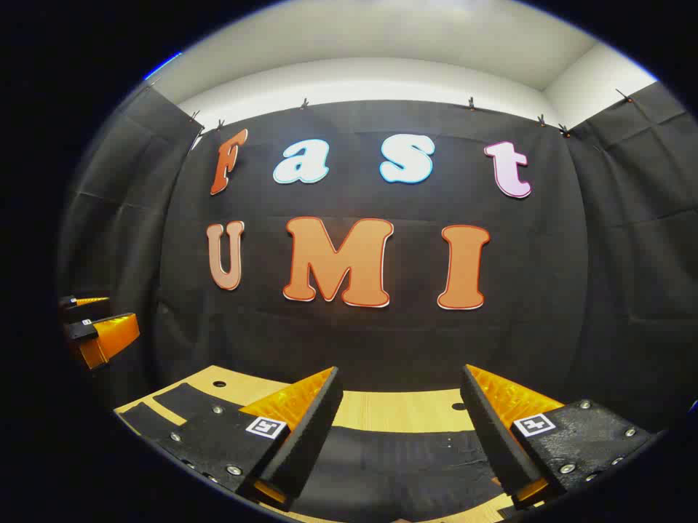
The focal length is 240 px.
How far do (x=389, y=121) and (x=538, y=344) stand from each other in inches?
45.98

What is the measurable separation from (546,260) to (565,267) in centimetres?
10.2

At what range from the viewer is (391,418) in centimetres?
53.8

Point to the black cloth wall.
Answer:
(629, 275)

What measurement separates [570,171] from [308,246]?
46.86 inches

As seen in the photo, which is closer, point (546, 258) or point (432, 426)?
point (432, 426)

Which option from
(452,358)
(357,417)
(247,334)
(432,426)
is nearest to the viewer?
(432,426)

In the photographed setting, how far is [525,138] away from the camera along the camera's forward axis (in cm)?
68.9

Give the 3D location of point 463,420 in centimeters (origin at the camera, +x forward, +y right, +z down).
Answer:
(47.0, 30.4, 53.5)

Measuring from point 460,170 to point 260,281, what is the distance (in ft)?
2.79

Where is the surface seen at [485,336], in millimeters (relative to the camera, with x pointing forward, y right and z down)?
(667, 461, 298)

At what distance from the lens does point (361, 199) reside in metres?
0.77

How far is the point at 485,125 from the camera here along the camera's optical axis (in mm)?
725

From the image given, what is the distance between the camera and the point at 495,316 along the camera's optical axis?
0.66 m

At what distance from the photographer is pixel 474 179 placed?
70.9 cm

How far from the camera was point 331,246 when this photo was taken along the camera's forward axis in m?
0.76

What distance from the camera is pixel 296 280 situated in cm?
77.4

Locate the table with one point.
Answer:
(395, 411)

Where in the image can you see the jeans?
(395, 457)

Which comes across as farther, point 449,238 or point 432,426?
point 449,238
